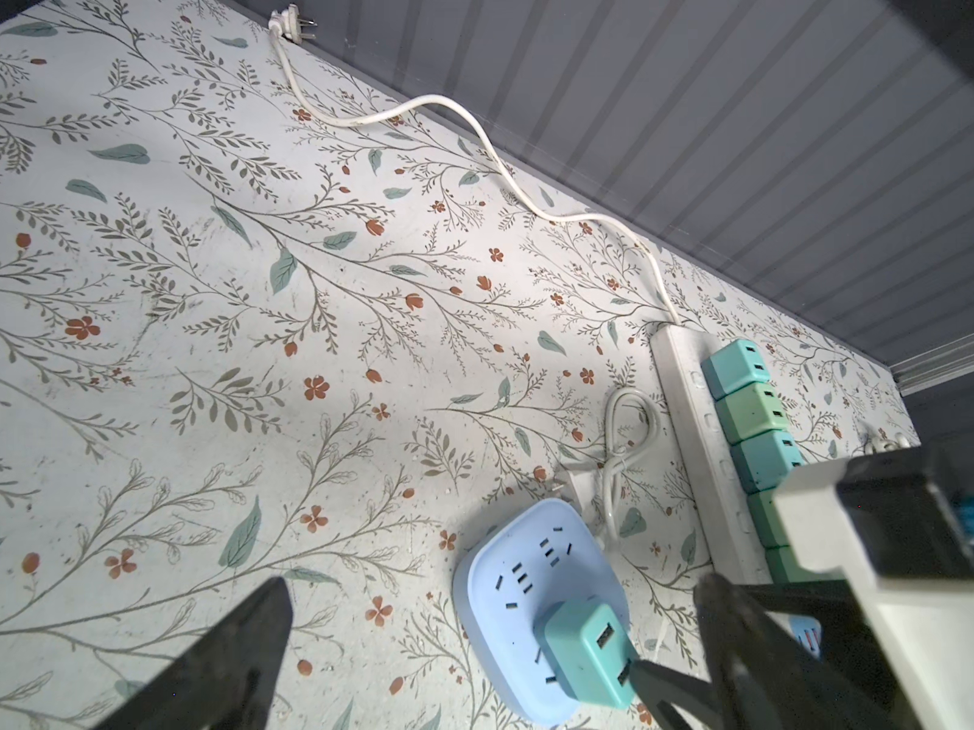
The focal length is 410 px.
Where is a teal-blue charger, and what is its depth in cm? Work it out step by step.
Position in the image: (734, 368)
Edges: (725, 345), (741, 387)
Size in the image = √((741 − 725)² + (387 − 345)²) = 45 px
Actual size ≈ 4.0 cm
Depth = focal length × actual size / size in the image = 410 × 4.0 / 45 = 36.4 cm
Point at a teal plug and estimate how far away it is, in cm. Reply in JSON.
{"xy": [584, 640], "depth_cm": 20.1}
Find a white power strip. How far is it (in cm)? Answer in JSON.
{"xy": [682, 348], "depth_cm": 41.7}
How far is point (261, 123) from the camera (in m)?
0.354
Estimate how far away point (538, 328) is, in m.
0.388
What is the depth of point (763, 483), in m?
0.349
